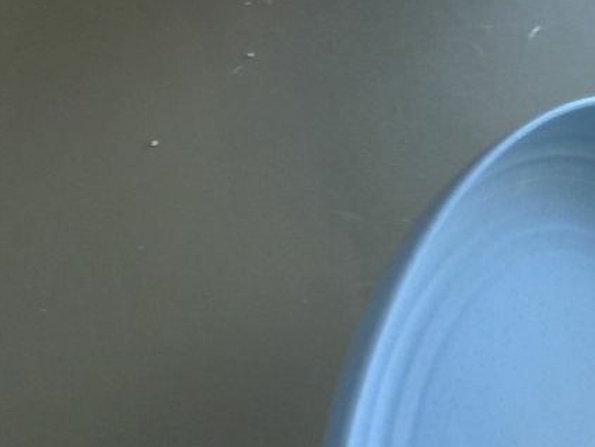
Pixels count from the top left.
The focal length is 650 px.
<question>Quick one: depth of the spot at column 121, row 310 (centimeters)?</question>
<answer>22.5 centimeters</answer>
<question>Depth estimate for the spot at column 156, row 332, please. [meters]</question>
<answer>0.230 meters</answer>
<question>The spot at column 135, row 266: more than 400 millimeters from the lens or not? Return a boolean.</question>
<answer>False</answer>
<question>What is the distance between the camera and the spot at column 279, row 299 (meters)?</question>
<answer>0.247 meters</answer>
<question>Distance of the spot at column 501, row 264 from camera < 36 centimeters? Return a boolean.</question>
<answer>True</answer>
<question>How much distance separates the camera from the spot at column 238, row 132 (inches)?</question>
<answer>9.4 inches</answer>
